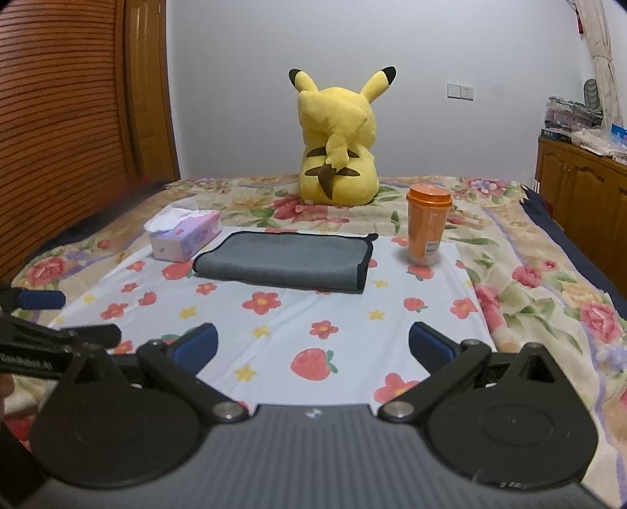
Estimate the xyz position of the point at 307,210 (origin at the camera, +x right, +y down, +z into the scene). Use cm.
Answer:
(-2.1, -12.8, 79.4)

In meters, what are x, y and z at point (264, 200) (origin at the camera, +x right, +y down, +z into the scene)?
(-0.167, -0.188, 0.933)

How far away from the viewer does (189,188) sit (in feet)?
3.351

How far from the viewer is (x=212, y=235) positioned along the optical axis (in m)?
0.617

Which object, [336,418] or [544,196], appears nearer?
[336,418]

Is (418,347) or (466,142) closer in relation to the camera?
(418,347)

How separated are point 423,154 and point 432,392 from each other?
71.18 inches

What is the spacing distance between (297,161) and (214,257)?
1450 millimetres

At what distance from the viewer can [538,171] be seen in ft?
4.647

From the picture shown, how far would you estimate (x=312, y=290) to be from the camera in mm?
444

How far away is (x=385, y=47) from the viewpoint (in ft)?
4.415

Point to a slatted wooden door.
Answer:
[59,118]

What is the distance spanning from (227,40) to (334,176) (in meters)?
1.532

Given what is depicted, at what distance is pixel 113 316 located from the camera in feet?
1.250

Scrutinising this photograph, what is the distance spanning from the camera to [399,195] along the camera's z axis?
2.896ft

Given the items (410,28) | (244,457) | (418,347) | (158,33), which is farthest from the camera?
(158,33)

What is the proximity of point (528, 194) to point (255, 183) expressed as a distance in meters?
1.037

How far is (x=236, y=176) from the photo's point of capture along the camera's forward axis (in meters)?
1.924
